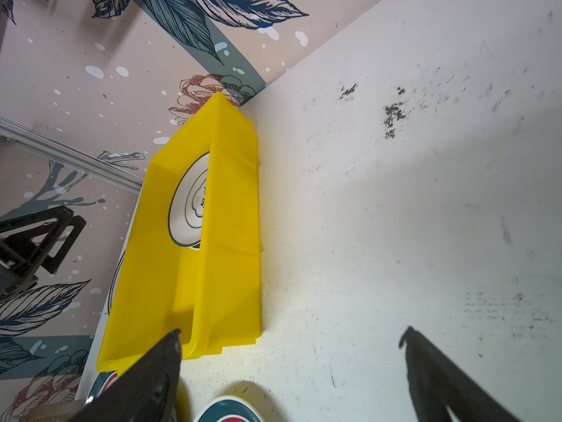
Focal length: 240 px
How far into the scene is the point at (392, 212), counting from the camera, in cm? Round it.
The point at (392, 212) sits about 24 centimeters away.
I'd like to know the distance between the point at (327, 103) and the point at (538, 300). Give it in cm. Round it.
Close to 31 centimeters.
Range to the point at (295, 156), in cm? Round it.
Roughly 37 centimeters from the viewpoint.
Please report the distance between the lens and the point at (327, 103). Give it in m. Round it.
Looks like 0.36 meters.
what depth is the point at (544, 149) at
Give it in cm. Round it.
Looks like 17 centimeters.
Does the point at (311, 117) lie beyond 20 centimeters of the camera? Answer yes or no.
yes
